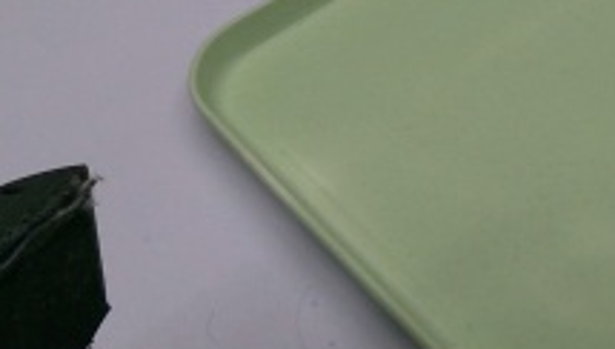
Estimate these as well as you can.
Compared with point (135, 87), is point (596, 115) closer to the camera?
Yes

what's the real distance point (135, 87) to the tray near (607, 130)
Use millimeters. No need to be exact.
174 mm

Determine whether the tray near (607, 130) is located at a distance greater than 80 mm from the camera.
Yes

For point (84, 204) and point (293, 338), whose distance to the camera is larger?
Point (293, 338)

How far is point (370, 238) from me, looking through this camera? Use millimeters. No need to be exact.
187 mm

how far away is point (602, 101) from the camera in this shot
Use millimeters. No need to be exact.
204 mm

